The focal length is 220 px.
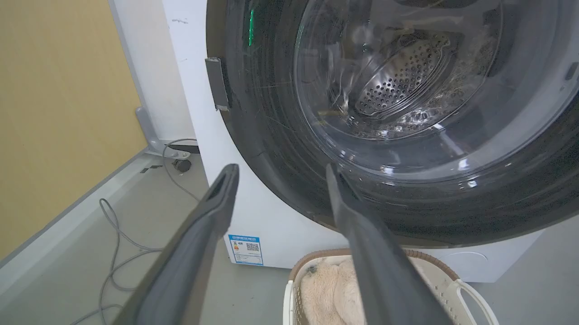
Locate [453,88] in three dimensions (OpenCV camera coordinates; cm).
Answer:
(24.1, -9.9, 31.5)

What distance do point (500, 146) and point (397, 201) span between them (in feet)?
0.523

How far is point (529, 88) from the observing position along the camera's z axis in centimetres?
26.5

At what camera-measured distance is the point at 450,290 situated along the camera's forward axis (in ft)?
1.212

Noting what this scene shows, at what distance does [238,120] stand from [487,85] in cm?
35.0

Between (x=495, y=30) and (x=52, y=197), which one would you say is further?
(x=52, y=197)

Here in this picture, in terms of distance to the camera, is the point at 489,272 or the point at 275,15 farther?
the point at 489,272

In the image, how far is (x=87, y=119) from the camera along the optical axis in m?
0.695

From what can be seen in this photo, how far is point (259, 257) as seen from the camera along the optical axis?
1.690ft

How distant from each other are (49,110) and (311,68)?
2.472ft

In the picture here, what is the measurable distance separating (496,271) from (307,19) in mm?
617

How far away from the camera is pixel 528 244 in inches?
15.49

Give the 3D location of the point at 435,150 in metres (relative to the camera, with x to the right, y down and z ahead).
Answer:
(0.231, -0.010, 0.341)

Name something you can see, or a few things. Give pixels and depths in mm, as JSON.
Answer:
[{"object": "yellow wall", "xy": [54, 113], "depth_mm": 599}]

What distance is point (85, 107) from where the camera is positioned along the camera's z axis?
686 millimetres

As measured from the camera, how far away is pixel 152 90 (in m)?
0.910

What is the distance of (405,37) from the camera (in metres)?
0.285

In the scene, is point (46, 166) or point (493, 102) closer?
point (493, 102)
